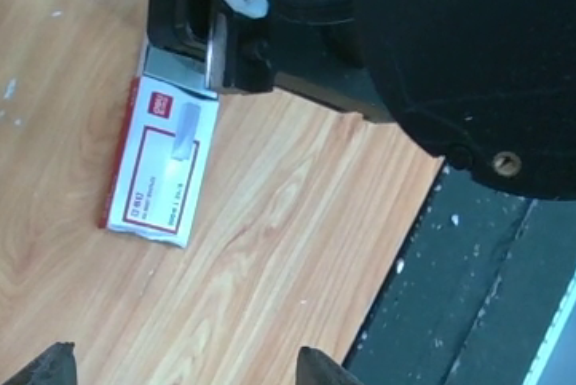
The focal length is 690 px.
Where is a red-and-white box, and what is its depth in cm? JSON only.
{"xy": [171, 111], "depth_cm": 30.1}
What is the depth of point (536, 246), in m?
0.402
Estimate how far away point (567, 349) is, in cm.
42.2
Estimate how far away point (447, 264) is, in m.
0.382
